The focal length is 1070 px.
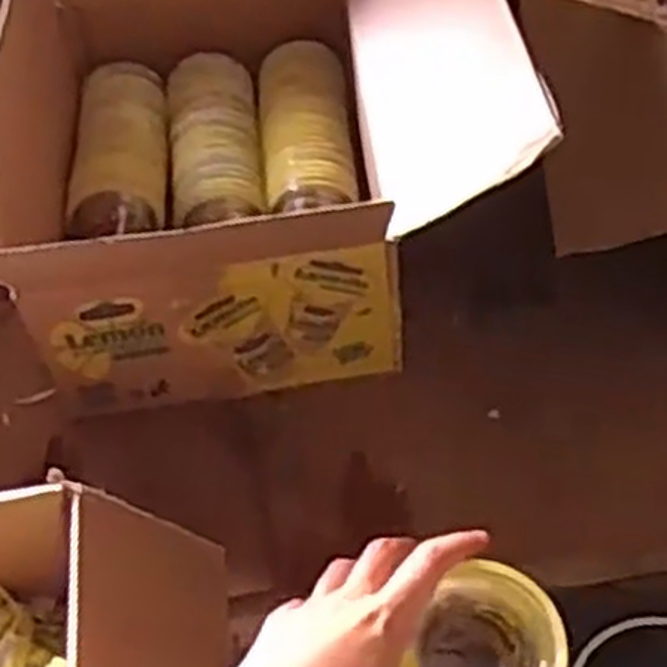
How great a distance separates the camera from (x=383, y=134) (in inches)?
29.09

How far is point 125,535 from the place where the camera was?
587mm

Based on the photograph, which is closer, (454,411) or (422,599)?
(422,599)

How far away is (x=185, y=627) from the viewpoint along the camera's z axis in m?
0.60

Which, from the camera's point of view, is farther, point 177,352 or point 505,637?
point 177,352

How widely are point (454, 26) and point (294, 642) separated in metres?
0.46

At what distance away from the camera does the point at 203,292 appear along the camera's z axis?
685 mm

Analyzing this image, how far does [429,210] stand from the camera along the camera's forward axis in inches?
26.37

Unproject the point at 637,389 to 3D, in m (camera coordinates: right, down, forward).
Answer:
(0.207, 0.038, 0.730)

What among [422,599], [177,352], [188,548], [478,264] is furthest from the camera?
[478,264]

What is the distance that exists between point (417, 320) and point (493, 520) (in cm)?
16.6

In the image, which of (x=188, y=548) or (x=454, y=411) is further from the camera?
(x=454, y=411)

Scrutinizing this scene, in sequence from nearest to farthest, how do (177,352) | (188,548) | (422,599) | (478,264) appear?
(422,599) → (188,548) → (177,352) → (478,264)

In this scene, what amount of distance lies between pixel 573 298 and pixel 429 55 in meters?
0.20

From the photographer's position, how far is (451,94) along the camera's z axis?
701 mm

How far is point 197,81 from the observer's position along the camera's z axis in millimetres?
874

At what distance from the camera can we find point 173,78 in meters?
0.91

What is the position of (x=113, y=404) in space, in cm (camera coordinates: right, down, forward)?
(-15.4, 4.9, 75.1)

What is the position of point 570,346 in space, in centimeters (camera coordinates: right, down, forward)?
(16.9, 0.9, 76.1)

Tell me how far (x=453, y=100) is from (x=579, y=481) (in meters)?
0.26

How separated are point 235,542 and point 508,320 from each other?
257mm

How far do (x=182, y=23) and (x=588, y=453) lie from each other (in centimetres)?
49.2

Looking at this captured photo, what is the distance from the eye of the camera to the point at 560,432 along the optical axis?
0.72 m
